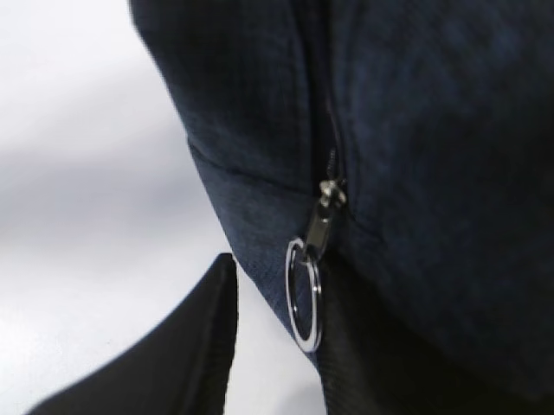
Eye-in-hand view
From where the picture was taken, the spot at pixel x=129, y=147 is about 0.239m away.
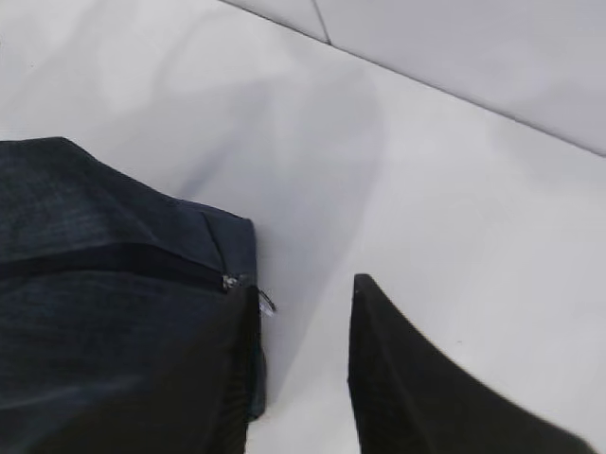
From where the picture was taken, the spot at pixel x=587, y=97 is about 0.256m away.
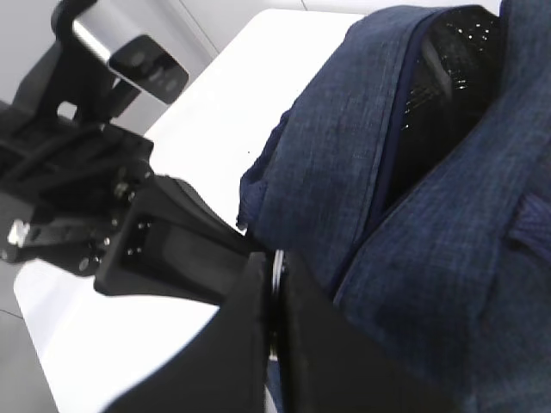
From where the picture was taken, the spot at pixel x=110, y=359 is about 0.472m away.
